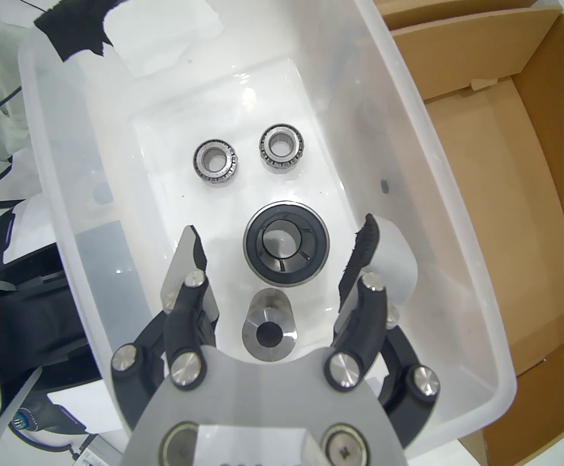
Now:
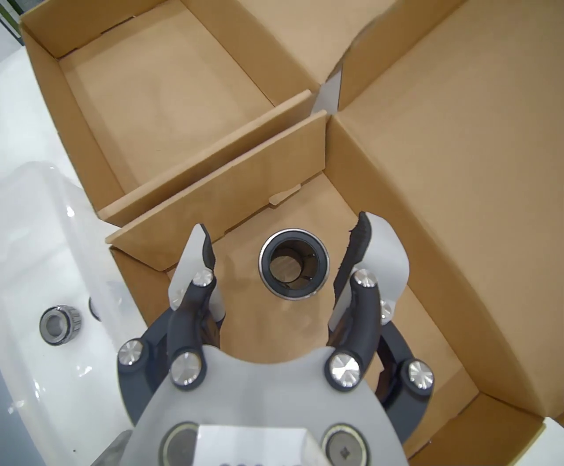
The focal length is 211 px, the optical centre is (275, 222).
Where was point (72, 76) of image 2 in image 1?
out of view
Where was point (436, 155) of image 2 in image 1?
out of view
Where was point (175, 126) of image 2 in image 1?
out of view
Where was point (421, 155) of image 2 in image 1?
out of view
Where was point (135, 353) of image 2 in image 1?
on the gripper
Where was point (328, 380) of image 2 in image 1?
on the gripper
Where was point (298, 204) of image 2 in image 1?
[486, 100]
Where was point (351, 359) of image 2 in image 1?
on the gripper
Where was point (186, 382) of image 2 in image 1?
on the gripper
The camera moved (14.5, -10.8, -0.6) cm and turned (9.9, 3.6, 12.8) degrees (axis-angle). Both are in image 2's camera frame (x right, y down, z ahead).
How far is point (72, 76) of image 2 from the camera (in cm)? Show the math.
Same point in image 1: out of view, so can't triangulate
Estimated depth ≈ 26.1 cm
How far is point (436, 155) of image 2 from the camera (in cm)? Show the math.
Same point in image 1: out of view, so can't triangulate
Estimated depth ≈ 14.3 cm
